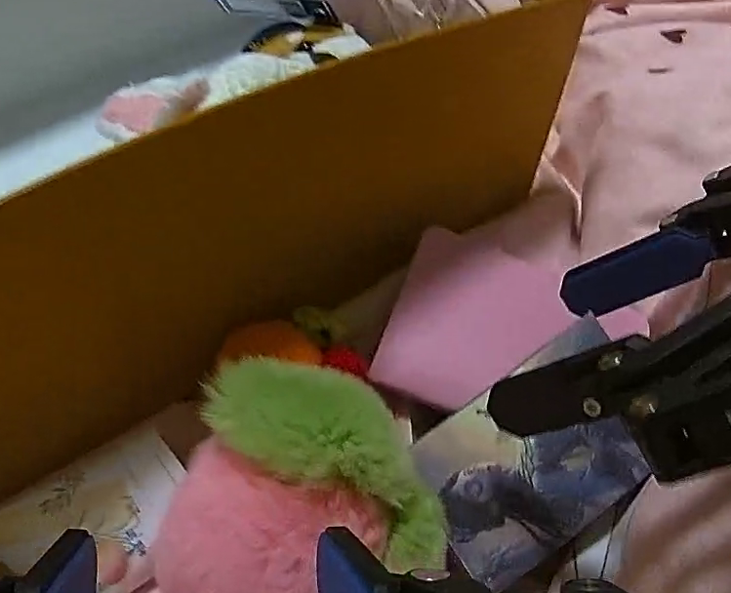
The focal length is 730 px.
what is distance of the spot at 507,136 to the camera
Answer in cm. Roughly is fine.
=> 31 cm
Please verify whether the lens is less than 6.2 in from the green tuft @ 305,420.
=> No
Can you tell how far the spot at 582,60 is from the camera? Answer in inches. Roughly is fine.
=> 15 in
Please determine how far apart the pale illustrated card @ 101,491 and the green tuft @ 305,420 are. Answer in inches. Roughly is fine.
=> 3 in
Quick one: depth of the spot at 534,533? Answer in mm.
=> 216 mm
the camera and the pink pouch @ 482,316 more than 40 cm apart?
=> No
